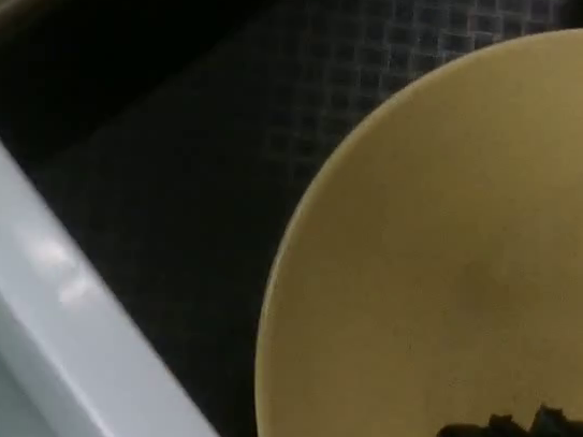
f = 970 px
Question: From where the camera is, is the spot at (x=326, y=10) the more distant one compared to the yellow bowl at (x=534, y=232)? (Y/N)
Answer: Y

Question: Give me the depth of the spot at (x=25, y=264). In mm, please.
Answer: 214 millimeters

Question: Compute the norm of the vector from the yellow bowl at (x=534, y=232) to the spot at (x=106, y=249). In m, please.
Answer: 0.152 meters

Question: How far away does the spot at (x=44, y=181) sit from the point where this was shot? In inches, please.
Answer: 14.3 inches

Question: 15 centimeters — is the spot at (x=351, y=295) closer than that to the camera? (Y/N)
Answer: N

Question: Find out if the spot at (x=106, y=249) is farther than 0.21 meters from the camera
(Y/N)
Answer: Y

